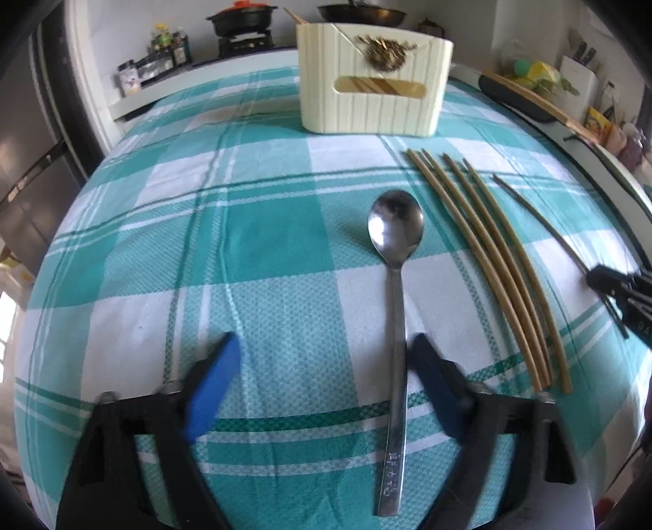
1. Is the spot at pixel (386, 241) nearer to the camera than the cream ribbed utensil holder seen at (373, 77), or the other way round?
The spot at pixel (386, 241)
2. Please report the distance between the lens and the worktop seen at (252, 228). A rough figure will do.
17 centimetres
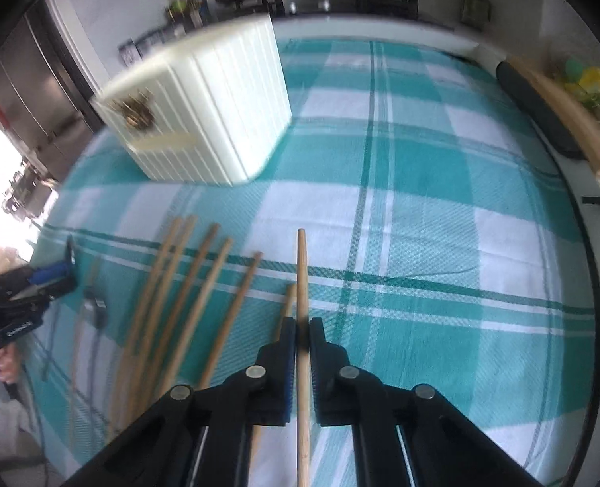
3. Is the spot at pixel (237, 438) nearer to the camera than the others seen at (178, 302), or the other way round?
The spot at pixel (237, 438)
4. Please report the distance between the lens and the spot at pixel (209, 350). A rough figure will do.
15 centimetres
